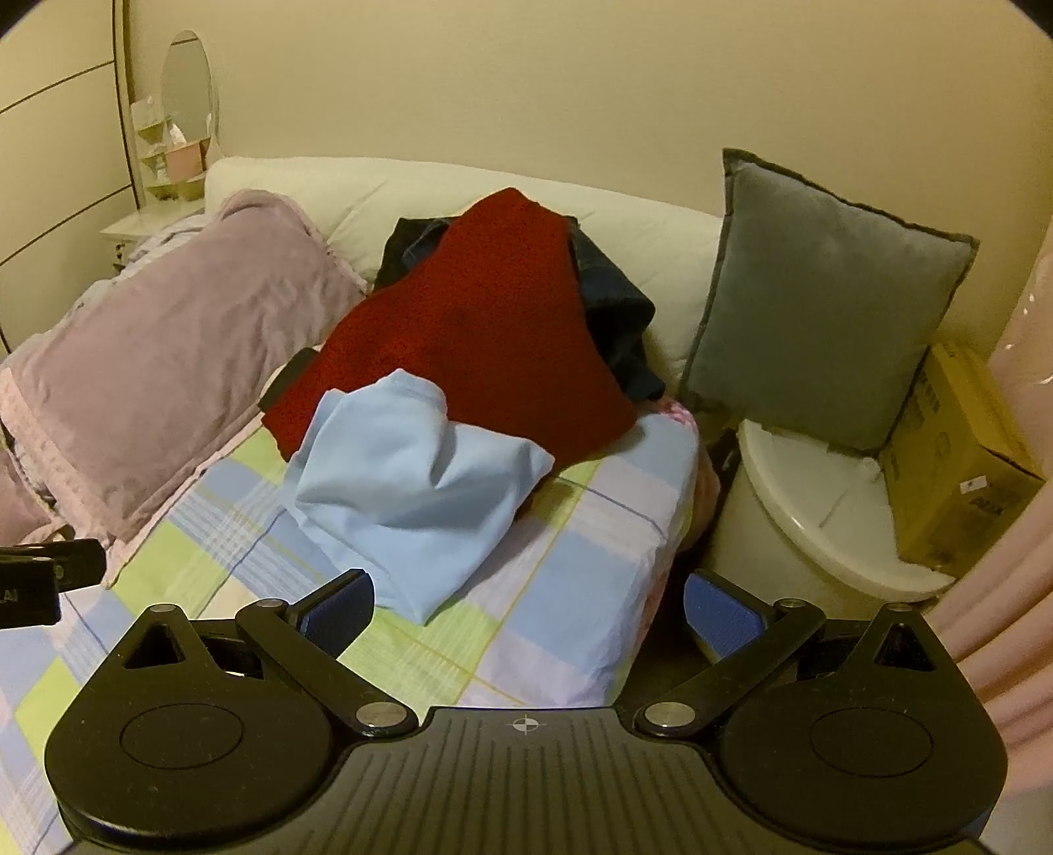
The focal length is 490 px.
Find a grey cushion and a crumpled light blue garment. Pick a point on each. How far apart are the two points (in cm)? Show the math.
Grey cushion: at (822, 309), depth ≈ 57.1 cm
Crumpled light blue garment: at (414, 487), depth ≈ 47.0 cm
Difference in the image plane ≈ 59.1 cm
Depth difference = 57.1 - 47.0 = 10.1 cm
Distance = sqrt(difference in the image plane^2 + depth difference^2) = sqrt(59.1^2 + 10.1^2) = 60.0 cm
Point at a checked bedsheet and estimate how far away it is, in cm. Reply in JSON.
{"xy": [559, 579], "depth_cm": 55.9}
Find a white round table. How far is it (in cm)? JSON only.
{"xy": [829, 513], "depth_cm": 61.7}
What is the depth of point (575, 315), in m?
0.55
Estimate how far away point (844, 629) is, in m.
0.07
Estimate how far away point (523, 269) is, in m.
0.56
